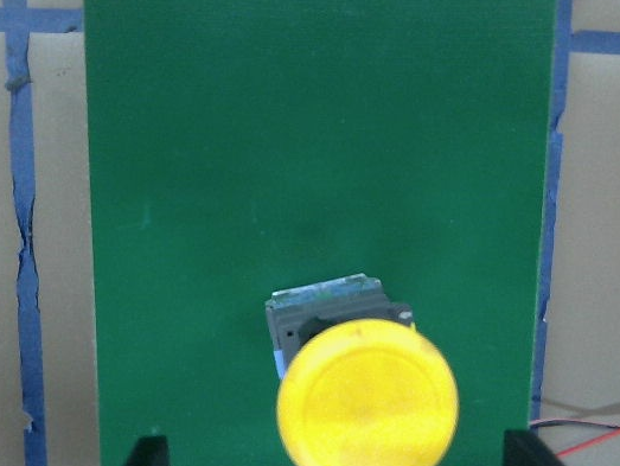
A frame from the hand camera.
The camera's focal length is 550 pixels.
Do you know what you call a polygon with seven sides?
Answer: A polygon with seven sides is called a heptagon.
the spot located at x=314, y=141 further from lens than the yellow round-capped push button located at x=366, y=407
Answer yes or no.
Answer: yes
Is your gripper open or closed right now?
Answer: My gripper is open.
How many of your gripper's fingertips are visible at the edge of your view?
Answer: Two of my gripper's fingertips are visible.
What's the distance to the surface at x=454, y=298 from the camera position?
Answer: approx. 7.4 inches
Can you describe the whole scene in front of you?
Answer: I'm looking down at a green surface with a round yellow cap on a dark base near the bottom of my view. Strips of blue tape run along a pale brown surface on either side of the green area. A red wire and a dark wire come in at the lower right.
